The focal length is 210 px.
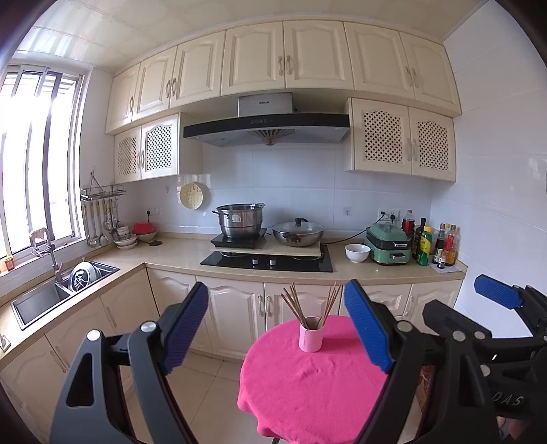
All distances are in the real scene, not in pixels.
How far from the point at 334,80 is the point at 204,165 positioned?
1.148m

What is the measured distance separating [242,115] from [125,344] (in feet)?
4.002

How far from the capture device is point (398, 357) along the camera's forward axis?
6.1 cm

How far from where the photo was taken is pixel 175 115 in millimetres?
1186

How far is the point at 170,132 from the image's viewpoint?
1.220 meters

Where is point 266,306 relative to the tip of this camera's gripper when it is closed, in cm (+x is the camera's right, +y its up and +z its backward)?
(-4.7, -39.2, -96.8)

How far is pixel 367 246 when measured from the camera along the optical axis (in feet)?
4.098

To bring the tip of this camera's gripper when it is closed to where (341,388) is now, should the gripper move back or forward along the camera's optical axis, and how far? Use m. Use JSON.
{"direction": "forward", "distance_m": 0.327}

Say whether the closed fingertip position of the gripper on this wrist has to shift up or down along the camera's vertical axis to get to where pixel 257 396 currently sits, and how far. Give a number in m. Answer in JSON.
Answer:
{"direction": "down", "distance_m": 0.437}

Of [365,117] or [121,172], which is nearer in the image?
[365,117]

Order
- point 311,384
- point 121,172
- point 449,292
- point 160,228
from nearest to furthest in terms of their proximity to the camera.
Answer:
1. point 311,384
2. point 449,292
3. point 121,172
4. point 160,228

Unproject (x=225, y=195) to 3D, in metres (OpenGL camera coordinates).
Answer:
(-0.384, 0.252, -1.593)

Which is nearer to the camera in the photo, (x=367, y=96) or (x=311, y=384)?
(x=311, y=384)

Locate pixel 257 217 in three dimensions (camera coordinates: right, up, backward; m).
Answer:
(-0.108, 0.065, -1.287)

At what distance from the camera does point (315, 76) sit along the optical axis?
89.5cm

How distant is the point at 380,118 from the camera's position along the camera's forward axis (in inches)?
39.09

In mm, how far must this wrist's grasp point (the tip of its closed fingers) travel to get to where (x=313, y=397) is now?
546

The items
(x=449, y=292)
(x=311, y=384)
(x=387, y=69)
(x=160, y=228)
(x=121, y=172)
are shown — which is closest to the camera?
(x=311, y=384)

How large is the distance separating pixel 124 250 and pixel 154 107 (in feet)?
3.605

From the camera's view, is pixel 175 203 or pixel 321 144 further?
pixel 175 203

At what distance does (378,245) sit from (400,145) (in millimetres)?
610

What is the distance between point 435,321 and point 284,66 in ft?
4.088

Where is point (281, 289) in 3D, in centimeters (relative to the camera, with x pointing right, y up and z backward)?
(3.1, -31.4, -105.6)

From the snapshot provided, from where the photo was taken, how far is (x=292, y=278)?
1.027m

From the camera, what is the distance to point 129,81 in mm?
1043

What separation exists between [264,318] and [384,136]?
4.130 feet

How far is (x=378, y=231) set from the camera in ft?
3.803
